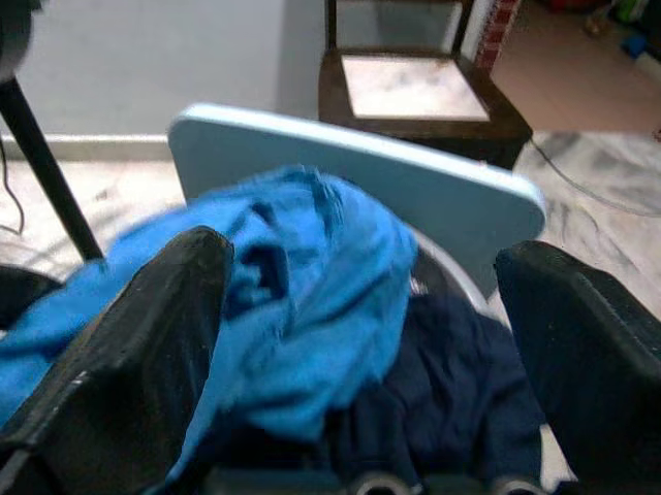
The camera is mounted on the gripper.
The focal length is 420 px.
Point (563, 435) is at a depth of eight centimetres.
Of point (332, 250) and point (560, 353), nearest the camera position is point (560, 353).
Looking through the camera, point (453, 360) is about twenty-nine centimetres away.
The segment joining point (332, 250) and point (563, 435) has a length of twenty centimetres.
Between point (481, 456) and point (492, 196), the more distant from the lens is point (492, 196).
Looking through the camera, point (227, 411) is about twenty-two centimetres away.
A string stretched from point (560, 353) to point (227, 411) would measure nineteen centimetres.
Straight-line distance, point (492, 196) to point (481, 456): twenty-two centimetres.
